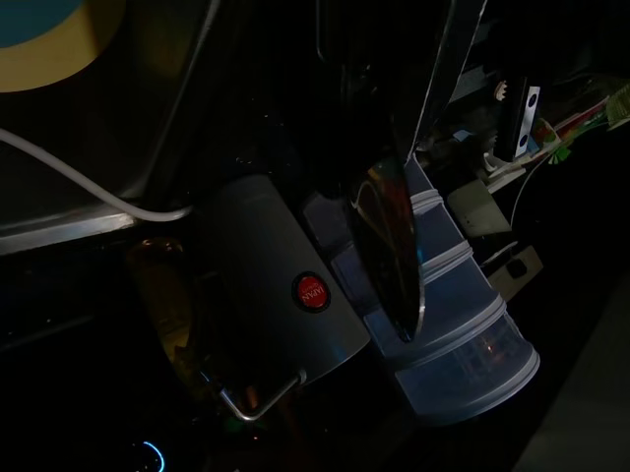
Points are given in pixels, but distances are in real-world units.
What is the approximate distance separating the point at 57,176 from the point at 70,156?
27 millimetres

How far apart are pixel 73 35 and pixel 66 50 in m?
0.01

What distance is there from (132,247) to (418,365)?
1.402 feet

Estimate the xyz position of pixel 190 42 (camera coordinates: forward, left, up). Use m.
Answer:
(0.296, 0.095, 0.156)

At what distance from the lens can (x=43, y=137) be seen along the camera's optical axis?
398mm

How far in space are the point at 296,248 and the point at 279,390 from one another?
15.9cm

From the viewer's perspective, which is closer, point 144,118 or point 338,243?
point 144,118

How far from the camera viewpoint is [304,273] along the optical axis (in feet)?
1.46

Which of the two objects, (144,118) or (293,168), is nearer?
(144,118)

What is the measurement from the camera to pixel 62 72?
0.36 meters

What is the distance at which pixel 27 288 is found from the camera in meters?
0.44

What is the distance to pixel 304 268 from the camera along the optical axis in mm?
447

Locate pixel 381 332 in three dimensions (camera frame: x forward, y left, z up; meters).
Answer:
(0.598, -0.101, -0.132)

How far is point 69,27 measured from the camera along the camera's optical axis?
33.9 cm

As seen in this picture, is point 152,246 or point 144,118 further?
point 152,246

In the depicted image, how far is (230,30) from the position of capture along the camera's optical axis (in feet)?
0.89

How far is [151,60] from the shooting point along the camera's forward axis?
0.34 metres

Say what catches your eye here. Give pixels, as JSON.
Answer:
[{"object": "spoon bowl", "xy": [391, 252]}]
